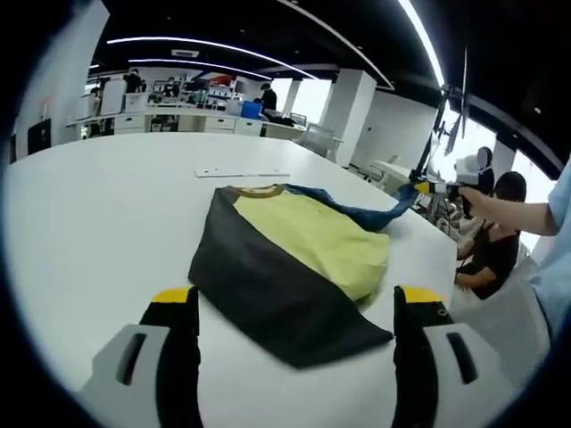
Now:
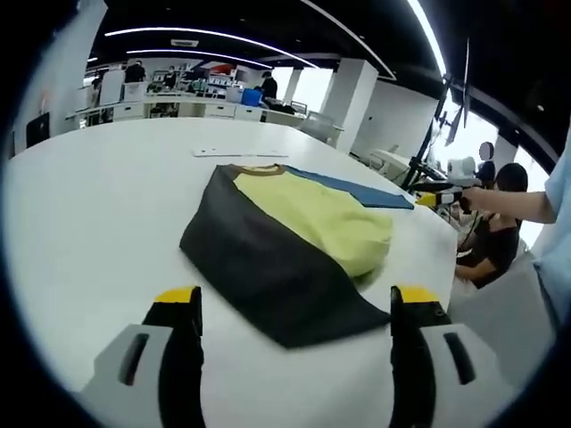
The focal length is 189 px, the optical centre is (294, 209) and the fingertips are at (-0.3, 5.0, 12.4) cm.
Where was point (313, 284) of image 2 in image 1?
[316, 307]
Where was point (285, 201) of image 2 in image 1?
[285, 224]
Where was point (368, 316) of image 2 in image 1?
[368, 335]
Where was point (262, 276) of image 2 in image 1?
[266, 301]
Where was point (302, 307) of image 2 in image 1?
[306, 329]
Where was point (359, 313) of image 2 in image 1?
[360, 333]
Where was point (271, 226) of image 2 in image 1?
[272, 251]
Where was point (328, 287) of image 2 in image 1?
[330, 309]
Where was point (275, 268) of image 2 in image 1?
[278, 292]
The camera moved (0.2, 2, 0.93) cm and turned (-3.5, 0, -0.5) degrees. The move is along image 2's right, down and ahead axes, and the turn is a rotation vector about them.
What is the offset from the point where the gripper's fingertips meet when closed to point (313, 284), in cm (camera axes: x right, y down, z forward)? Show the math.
Match in image 1: (316, 307)
Lens distortion: too large to triangulate
Estimated depth ≈ 17.7 cm
Right of the camera ≈ 1.9 cm
Down from the camera ≈ 7.5 cm
From the fingertips = (right, down, depth) − fingertips = (1.9, 7.5, 17.7) − (-0.3, 5.0, 12.4) = (2.2, 2.5, 5.3) cm
Between the fingers? no
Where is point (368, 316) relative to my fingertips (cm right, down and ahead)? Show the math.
Match in image 1: (368, 335)
Lens distortion: too large to triangulate
Estimated depth ≈ 16.5 cm
Right of the camera ≈ 7.8 cm
Down from the camera ≈ 11.3 cm
From the fingertips = (right, down, depth) − fingertips = (7.8, 11.3, 16.5) − (-0.3, 5.0, 12.4) = (8.1, 6.3, 4.1) cm
Between the fingers? no
